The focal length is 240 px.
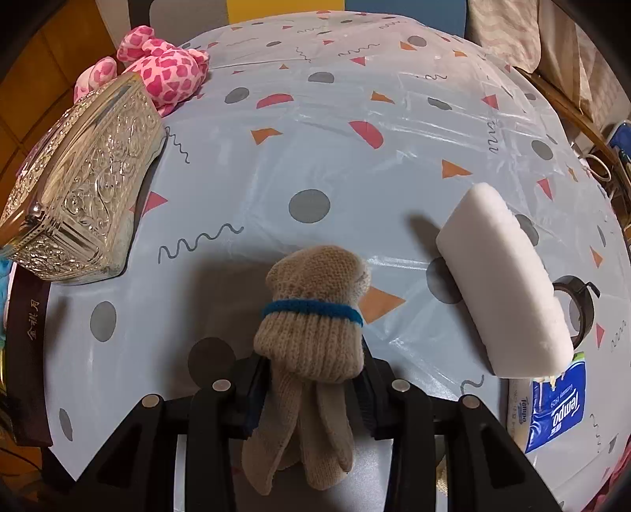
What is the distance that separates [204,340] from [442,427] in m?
0.125

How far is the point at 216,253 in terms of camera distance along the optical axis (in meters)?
0.146

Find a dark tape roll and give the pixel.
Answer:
(580, 307)

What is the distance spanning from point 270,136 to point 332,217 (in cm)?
10.1

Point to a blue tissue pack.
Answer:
(556, 402)

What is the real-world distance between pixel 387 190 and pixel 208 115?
20.8 cm

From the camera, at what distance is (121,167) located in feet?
0.415

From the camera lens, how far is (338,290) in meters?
0.087

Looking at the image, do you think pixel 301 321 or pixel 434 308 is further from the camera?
pixel 434 308

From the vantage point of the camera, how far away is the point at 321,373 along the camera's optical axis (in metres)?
0.079

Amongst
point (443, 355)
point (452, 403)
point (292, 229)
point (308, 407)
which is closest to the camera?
point (452, 403)

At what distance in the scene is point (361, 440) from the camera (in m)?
0.101

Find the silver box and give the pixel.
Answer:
(83,189)

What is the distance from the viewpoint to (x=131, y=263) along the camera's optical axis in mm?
148

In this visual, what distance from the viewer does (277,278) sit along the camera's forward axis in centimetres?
9.9

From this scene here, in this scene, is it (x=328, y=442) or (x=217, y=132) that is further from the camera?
(x=217, y=132)

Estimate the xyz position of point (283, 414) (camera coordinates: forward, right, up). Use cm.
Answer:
(8.2, -1.0, -5.4)

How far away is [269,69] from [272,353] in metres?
0.357

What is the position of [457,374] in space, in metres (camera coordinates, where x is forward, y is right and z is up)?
(0.109, 0.082, -0.055)

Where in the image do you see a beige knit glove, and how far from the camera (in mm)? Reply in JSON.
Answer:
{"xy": [317, 295], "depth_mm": 87}

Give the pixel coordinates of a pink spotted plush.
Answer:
(162, 67)

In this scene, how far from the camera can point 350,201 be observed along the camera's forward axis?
0.505 feet

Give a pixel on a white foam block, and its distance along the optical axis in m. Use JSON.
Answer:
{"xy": [505, 276], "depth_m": 0.083}
